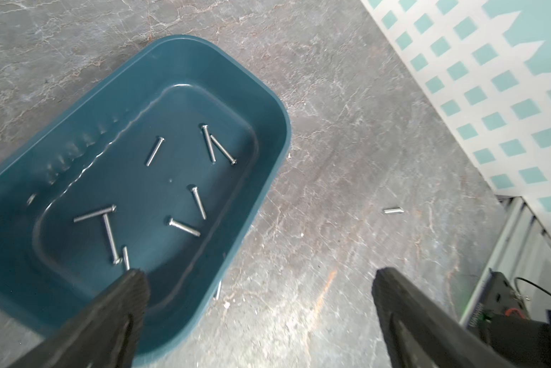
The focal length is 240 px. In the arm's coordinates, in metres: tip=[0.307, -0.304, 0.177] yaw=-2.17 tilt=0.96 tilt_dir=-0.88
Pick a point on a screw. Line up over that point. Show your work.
Screw: pixel (205, 127)
Where the gripper would land: (206, 275)
Error right in the image ≈ -0.007 m
Error up in the image ≈ 0.145 m
Image right, in the arm's axes = (cos(yaw), sin(yaw)) = (cos(-2.17), sin(-2.17)) = (-0.564, -0.826)
Image up, in the arm's axes = (-sin(yaw), cos(yaw)) = (0.826, -0.564)
Move = error right · image right + error up · image up = -0.007 · (-0.564, -0.826) + 0.145 · (0.826, -0.564) = (0.124, -0.076) m
Target = tip + move = (0.307, -0.304) + (0.124, -0.076) = (0.431, -0.380) m
Distance to move = √(0.124² + (-0.076)²) = 0.145 m
Lined up to begin with (within 0.02 m)? 0.145 ≥ 0.02, so no
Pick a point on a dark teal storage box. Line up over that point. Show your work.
Dark teal storage box: pixel (32, 259)
Where the gripper would land: (206, 275)
Error right in the image ≈ -0.128 m
Error up in the image ≈ 0.010 m
Image right, in the arm's axes = (cos(yaw), sin(yaw)) = (cos(-2.17), sin(-2.17)) = (-0.564, -0.826)
Image up, in the arm's axes = (-sin(yaw), cos(yaw)) = (0.826, -0.564)
Move = error right · image right + error up · image up = -0.128 · (-0.564, -0.826) + 0.010 · (0.826, -0.564) = (0.080, 0.100) m
Target = tip + move = (0.307, -0.304) + (0.080, 0.100) = (0.387, -0.204) m
Distance to move = √(0.080² + 0.100²) = 0.128 m
Lined up to begin with (within 0.02 m)? 0.128 ≥ 0.02, so no
